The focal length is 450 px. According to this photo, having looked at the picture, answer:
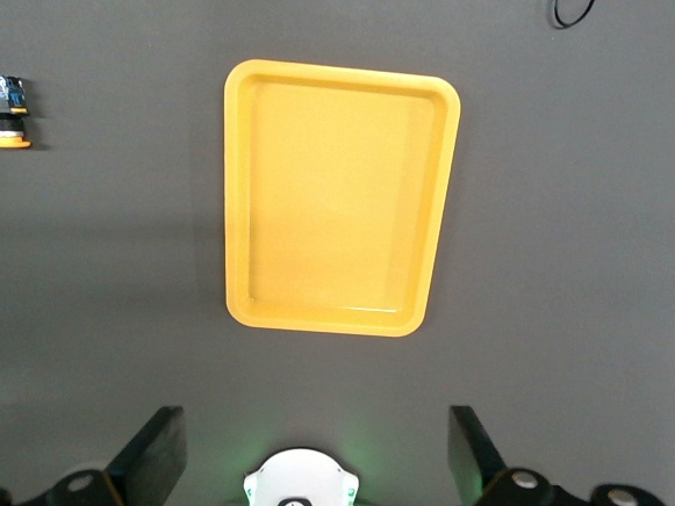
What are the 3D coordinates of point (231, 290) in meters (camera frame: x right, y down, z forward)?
(-0.141, 0.050, 0.599)

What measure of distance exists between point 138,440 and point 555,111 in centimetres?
57.1

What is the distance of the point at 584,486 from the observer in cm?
76.3

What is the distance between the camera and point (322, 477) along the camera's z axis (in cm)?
68.1

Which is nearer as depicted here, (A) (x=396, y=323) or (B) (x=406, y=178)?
(B) (x=406, y=178)

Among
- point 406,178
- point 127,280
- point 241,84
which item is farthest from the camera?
point 127,280

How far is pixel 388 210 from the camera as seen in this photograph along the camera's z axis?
0.58m

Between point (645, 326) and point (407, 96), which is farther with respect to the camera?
point (645, 326)

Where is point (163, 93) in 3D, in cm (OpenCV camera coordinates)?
(-20.5, -18.8, 53.1)

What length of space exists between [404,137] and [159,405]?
0.54m

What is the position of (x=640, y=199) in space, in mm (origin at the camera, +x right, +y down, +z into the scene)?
(395, -70, 582)

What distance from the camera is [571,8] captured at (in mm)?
504

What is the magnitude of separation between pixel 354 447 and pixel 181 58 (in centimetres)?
61.5

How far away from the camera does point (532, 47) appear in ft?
1.70

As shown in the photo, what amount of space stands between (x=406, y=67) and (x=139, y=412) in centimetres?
63.0

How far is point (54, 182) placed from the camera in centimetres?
56.8

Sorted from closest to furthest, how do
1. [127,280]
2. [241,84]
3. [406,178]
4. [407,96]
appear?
[241,84] → [407,96] → [406,178] → [127,280]

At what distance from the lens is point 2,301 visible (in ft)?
2.05

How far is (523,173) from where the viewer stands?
0.57 meters

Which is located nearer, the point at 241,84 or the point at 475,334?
the point at 241,84

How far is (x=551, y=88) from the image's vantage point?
0.53m

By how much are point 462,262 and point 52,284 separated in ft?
1.85

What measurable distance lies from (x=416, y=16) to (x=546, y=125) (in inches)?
8.02
